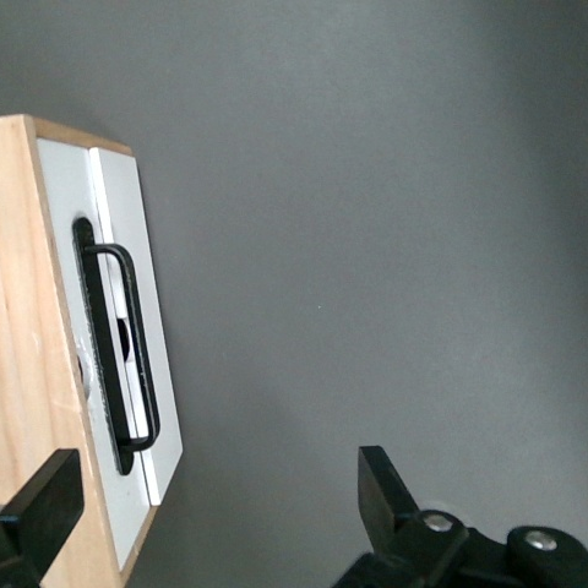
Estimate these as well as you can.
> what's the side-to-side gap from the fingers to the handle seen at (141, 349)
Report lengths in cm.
Left: 7.5 cm.
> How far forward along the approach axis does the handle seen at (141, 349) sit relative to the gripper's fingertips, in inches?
~8.0 in.
